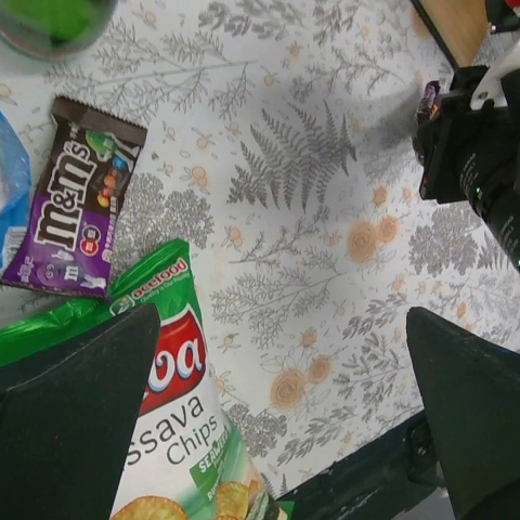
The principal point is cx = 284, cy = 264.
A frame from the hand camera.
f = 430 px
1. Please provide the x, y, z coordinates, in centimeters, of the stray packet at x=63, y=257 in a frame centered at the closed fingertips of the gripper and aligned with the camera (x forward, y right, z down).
(11.5, -13.7, -2.2)
